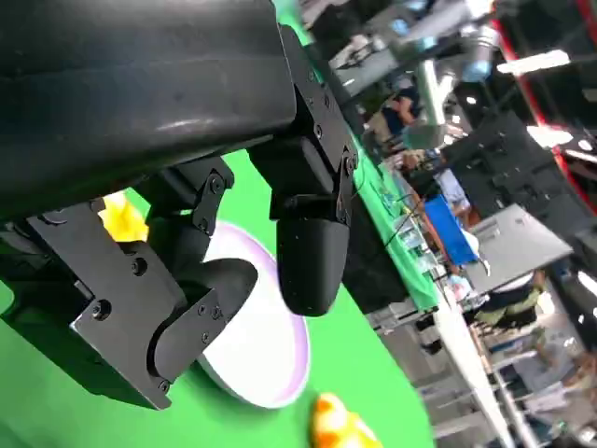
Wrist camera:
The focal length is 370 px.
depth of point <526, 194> about 2.096m
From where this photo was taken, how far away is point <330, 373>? about 0.491m
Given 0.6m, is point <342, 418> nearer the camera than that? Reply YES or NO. YES
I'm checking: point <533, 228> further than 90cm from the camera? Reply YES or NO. YES
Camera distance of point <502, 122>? about 2.223m
